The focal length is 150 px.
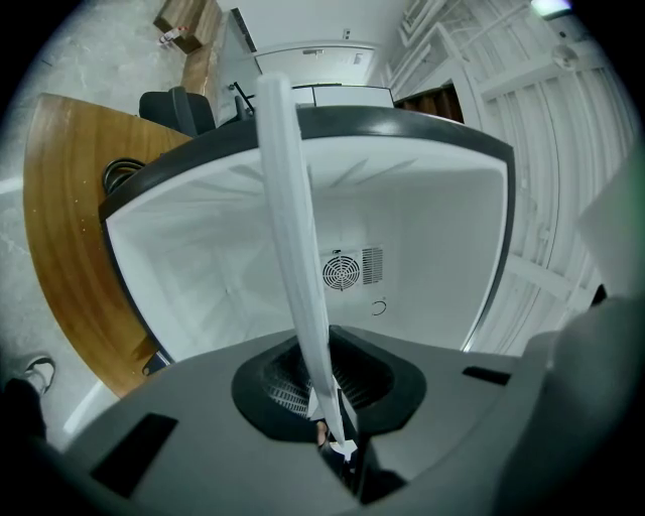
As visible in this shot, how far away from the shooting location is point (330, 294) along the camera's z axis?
13.50 inches

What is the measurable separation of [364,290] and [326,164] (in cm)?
29.5

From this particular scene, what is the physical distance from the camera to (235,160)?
7.4 centimetres

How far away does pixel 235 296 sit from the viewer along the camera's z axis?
31.1 cm

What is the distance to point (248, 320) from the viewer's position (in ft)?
1.126

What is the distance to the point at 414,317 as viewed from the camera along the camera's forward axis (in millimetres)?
284

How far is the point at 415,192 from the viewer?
0.768 feet

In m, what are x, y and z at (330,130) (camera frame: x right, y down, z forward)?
(0.004, -0.069, 0.070)

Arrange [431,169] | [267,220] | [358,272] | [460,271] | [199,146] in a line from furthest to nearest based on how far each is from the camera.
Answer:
[358,272]
[267,220]
[460,271]
[431,169]
[199,146]

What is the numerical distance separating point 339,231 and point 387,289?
7.40 inches

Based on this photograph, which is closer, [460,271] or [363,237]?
[460,271]

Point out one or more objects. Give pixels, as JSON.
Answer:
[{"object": "shelf", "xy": [292, 223]}]

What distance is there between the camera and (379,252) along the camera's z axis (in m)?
0.317

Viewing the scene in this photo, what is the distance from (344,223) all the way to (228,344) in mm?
338

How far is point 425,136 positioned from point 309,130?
7.3 cm

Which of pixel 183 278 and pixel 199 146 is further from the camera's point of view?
pixel 183 278

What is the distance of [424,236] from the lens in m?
0.231

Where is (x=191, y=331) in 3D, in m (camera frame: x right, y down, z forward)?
(-0.200, 0.114, 0.175)
